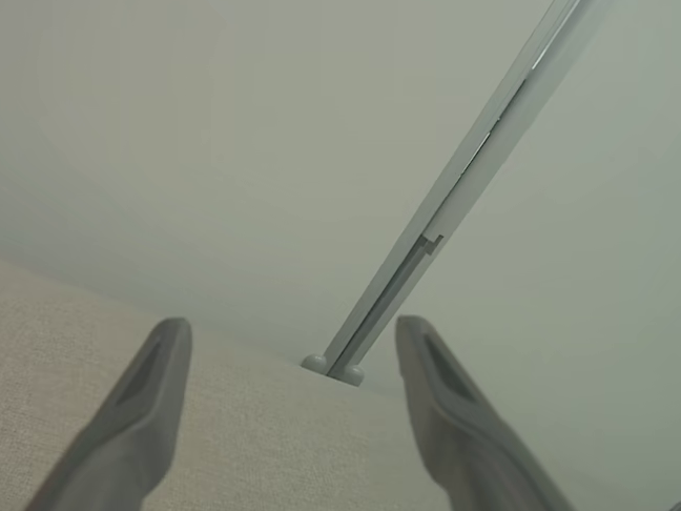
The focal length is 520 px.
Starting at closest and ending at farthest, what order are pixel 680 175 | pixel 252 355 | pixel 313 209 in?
pixel 252 355 < pixel 313 209 < pixel 680 175

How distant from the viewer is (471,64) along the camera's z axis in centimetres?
67.1

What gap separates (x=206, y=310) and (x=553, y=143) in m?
0.54

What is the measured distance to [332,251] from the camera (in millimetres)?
737

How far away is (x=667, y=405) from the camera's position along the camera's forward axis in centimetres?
103.3

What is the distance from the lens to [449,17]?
0.64 m

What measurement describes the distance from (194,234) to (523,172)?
47.0 centimetres

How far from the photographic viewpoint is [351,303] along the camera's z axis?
2.581 feet

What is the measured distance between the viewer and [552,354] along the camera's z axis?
919mm

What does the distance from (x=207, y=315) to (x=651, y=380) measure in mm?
823

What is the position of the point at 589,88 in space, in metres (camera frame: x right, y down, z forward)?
(0.334, -0.225, 0.721)

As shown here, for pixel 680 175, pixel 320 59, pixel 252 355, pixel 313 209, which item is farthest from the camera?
pixel 680 175

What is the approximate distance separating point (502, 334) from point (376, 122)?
0.43m

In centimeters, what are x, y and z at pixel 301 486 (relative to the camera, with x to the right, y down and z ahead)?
(-2.6, 15.4, 34.0)

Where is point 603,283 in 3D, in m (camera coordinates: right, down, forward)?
(0.428, 0.047, 0.875)

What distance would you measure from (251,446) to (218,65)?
434 millimetres

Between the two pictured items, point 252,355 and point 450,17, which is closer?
point 252,355

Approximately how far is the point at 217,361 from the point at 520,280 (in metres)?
0.57

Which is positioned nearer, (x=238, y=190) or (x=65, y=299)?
(x=65, y=299)

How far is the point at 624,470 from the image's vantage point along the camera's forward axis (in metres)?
1.10

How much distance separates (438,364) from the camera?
9.3 cm

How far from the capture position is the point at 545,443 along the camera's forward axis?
101.4cm
